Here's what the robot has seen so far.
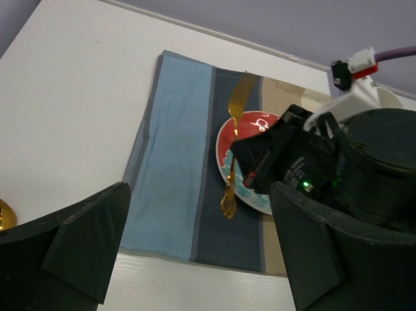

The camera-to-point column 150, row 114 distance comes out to 45 cm.
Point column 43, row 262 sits 7 cm from the camera.
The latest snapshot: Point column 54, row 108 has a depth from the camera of 41 cm.
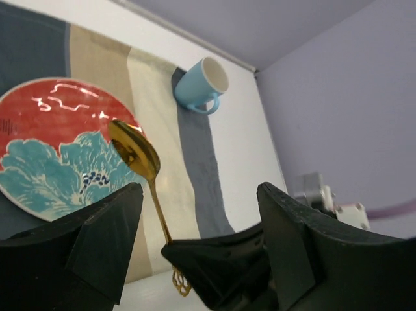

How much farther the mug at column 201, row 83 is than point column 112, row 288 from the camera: 39 cm.
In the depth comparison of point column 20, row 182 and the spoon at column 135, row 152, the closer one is the spoon at column 135, row 152.
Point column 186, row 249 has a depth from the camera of 25 cm.
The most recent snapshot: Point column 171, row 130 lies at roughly 50 cm from the camera.
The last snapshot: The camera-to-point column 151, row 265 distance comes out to 39 cm.
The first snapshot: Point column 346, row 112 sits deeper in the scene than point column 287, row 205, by 10 cm.
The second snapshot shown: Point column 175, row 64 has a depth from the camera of 55 cm.
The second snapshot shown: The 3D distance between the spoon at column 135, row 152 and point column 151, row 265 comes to 24 cm.
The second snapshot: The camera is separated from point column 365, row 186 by 69 cm.
